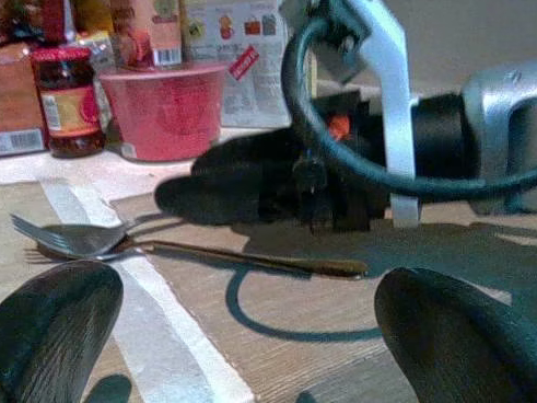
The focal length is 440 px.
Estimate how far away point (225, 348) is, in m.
0.181
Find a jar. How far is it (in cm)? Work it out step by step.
Pixel: (65, 72)
Edges: (60, 47), (78, 155)
Size in the image = sqrt((78 - 60)^2 + (155 - 47)^2) = 109 px
True size: about 10.3 cm
Distance from the camera = focal length * true size / size in the image = 440 * 10.3 / 109 = 41.6 cm
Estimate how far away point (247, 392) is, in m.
0.160
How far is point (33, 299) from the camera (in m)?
0.075
